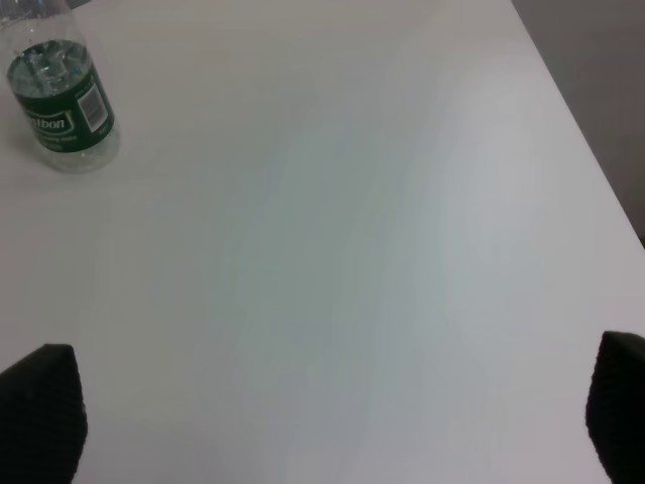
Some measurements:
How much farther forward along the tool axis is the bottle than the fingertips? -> approximately 12.2in
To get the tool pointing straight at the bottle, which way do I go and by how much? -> left 7.1in / up 1.3in
